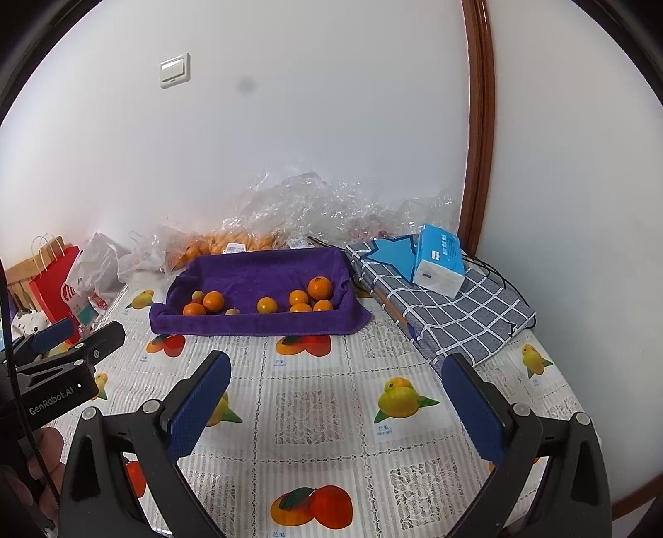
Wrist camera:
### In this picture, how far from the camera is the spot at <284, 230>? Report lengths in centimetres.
Approx. 60.2cm.

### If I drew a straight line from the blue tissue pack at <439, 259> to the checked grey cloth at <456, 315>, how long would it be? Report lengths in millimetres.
Approx. 102mm.

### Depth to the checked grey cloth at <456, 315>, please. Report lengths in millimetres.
Approx. 396mm.

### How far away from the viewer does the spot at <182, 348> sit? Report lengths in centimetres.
Approx. 35.5cm.

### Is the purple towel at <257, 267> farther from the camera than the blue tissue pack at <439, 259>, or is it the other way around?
The purple towel.

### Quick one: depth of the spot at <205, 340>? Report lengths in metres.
Approx. 0.373m.

